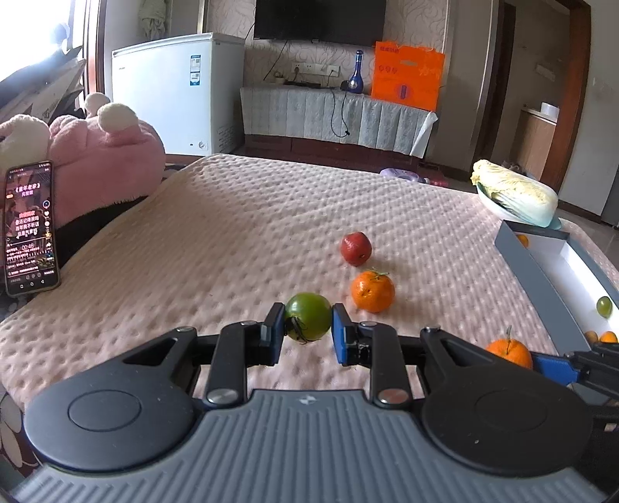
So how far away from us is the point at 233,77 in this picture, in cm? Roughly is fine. That's 169 cm.
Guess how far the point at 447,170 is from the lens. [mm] About 2026 mm.
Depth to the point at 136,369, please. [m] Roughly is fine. Close to 0.06 m.
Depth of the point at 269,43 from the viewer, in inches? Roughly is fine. Close to 70 in.
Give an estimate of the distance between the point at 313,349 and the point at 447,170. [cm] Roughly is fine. Somewhere around 220 cm.
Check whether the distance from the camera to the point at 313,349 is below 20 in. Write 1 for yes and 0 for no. 1
